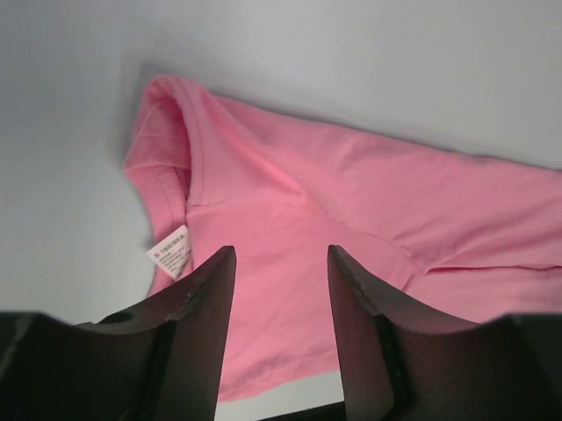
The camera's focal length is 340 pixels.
Report the depth value at the pink cloth.
about 327 millimeters
How wide does the hand have to open to take the small white label?
about 27 millimeters
What depth would a depth sensor at the camera report for the small white label?
about 220 millimeters
